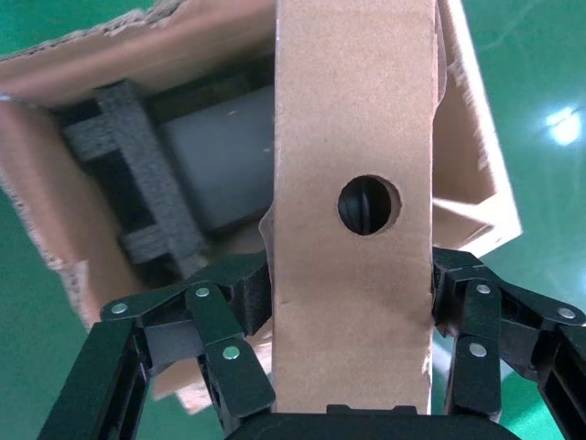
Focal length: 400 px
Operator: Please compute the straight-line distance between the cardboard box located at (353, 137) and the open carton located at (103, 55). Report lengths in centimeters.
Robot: 33.4 centimeters
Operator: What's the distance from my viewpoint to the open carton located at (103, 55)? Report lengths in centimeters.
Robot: 37.0 centimeters
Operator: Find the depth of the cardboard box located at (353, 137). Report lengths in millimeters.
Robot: 120 millimeters
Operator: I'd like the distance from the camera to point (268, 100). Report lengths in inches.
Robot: 23.4 inches
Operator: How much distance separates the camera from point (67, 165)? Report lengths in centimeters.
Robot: 44.6 centimeters
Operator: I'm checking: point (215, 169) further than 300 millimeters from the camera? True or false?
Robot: true
